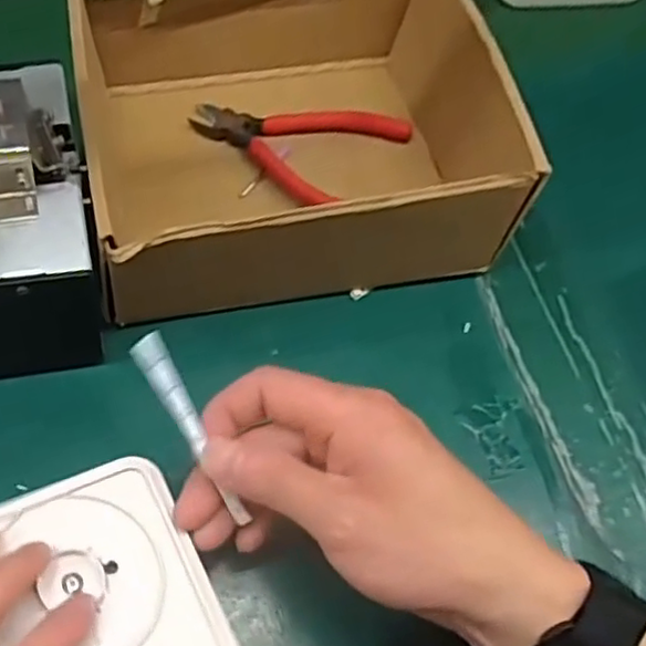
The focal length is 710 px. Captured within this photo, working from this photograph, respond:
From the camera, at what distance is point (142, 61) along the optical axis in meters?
0.445

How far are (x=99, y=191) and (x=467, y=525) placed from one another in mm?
216

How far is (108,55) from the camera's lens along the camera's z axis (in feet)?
1.422

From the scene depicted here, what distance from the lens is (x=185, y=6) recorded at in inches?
17.12

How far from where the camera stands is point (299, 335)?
15.64 inches

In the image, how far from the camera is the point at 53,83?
1.138 ft

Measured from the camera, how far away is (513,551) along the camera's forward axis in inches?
10.01

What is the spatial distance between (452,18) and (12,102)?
9.67 inches

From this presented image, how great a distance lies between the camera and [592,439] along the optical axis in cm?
39.4

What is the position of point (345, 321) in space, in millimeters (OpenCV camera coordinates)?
(9, 2, 408)

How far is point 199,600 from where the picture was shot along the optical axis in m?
0.270

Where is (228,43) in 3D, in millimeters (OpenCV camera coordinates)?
(-62, -160, 460)

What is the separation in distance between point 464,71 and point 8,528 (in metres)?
0.337

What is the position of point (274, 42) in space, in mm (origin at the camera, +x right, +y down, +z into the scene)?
(-36, -164, 478)

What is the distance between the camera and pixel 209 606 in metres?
0.271

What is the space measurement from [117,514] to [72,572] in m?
0.031

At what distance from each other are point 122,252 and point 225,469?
0.373 ft

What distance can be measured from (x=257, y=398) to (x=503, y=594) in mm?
115
